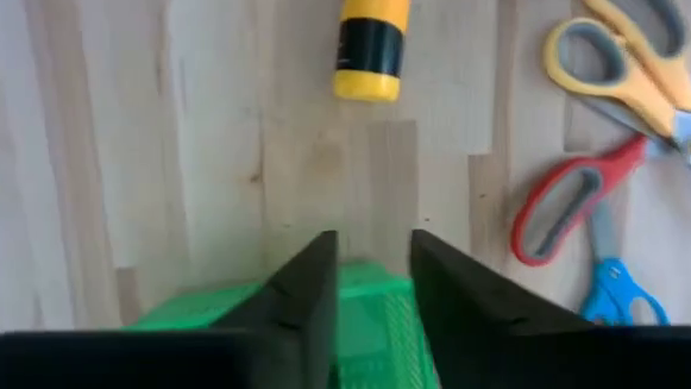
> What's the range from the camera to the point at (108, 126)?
8.2 in
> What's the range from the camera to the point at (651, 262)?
9.7 in
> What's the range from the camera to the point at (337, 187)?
8.8 in
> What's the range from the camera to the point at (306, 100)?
8.4 in
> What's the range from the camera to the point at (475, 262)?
3.3 in
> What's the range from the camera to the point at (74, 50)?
7.9 in
